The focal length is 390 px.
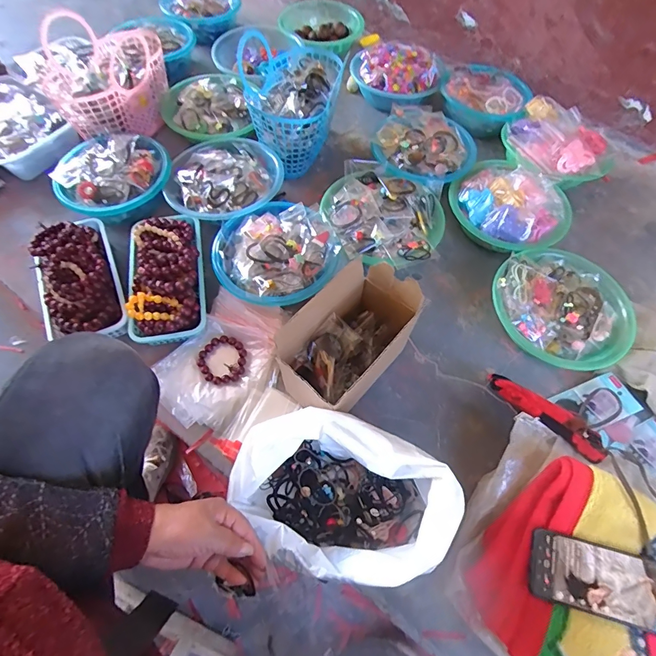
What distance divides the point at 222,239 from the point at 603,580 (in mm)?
760

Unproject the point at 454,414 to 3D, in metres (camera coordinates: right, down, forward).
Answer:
(0.216, 0.148, 0.664)

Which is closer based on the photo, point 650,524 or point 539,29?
point 650,524

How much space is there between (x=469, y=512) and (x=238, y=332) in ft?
1.508

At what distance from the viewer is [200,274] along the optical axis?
70.3cm

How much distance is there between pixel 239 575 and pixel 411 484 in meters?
0.270

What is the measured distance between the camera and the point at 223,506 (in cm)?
42.5

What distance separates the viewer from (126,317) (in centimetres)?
65.6

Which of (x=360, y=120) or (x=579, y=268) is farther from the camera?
(x=360, y=120)

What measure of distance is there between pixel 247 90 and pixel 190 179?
0.749 ft

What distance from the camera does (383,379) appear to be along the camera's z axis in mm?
687

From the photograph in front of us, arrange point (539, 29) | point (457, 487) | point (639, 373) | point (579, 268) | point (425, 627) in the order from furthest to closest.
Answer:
1. point (539, 29)
2. point (579, 268)
3. point (639, 373)
4. point (425, 627)
5. point (457, 487)

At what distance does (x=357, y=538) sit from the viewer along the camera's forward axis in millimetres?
542

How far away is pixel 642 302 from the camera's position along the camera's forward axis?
2.457 ft

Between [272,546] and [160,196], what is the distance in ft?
2.176

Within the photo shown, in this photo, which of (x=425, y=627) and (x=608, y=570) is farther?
(x=425, y=627)

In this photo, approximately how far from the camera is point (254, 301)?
0.664 metres

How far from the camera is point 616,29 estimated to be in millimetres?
865

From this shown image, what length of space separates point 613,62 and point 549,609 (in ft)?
3.687

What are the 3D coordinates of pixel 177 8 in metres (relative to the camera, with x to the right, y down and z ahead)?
(-0.437, -0.931, 1.135)

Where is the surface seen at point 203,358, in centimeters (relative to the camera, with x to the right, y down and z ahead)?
(-21.8, 5.3, 68.2)

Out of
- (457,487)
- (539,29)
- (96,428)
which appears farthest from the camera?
(539,29)

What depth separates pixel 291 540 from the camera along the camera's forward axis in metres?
0.486
